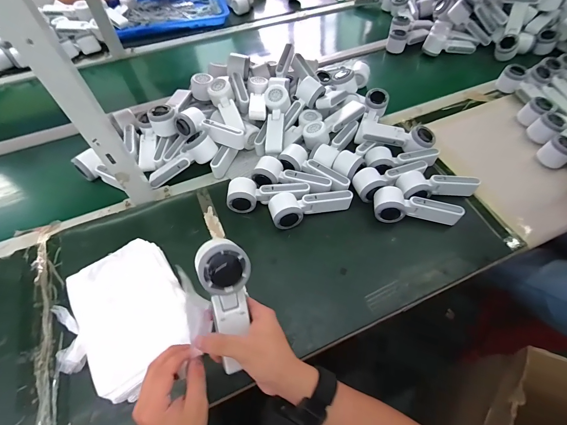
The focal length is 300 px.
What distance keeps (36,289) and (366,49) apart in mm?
1110

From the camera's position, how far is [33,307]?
1.728 ft

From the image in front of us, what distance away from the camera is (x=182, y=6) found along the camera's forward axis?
119.5 cm

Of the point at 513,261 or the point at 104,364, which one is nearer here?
the point at 104,364

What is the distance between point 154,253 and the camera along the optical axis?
543mm

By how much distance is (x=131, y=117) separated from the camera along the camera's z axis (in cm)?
76.2

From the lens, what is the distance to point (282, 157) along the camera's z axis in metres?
0.65

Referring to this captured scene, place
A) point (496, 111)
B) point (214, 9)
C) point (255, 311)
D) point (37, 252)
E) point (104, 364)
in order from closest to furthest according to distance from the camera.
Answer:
point (255, 311)
point (104, 364)
point (37, 252)
point (496, 111)
point (214, 9)

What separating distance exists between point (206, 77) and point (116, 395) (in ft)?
2.26

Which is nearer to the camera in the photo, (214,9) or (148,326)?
(148,326)

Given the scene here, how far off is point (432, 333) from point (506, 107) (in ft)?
2.46

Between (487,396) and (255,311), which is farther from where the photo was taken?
(487,396)

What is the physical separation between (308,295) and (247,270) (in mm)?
202

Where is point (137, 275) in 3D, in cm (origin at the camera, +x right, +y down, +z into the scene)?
(-25.1, 10.9, 51.6)

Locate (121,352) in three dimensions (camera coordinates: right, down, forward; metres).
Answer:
(-0.239, 0.208, 0.441)

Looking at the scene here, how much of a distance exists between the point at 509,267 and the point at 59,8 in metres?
1.60

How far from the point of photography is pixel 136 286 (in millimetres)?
505

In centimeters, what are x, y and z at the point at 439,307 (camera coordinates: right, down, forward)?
(55.1, 33.5, 102.5)

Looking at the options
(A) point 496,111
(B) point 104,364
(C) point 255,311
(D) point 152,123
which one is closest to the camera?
(C) point 255,311

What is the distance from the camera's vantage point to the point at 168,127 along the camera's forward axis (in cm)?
69.6

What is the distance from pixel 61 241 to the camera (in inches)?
23.12

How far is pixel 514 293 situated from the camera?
2.384 feet

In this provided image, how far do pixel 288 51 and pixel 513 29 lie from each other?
685 mm
